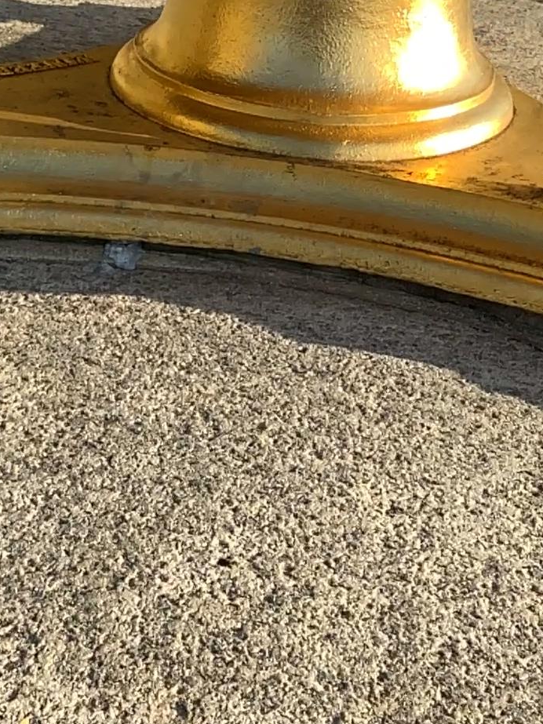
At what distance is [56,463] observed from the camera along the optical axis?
67 cm

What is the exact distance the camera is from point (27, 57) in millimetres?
1153

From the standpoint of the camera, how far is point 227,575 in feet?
1.99

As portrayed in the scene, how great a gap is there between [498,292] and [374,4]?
225mm

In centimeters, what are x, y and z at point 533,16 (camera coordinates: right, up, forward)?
(30, 40, 148)

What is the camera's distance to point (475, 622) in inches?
23.4

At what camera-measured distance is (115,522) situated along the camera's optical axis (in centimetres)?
63

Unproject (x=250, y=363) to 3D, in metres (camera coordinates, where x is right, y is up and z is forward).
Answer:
(-0.01, 0.00, 0.78)

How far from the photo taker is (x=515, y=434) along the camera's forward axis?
0.74 meters

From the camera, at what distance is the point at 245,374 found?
77cm

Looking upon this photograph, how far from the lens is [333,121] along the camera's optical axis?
0.91 m

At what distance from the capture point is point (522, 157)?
92cm

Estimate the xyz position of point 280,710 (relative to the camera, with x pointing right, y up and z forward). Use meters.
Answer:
(0.00, -0.15, 0.54)
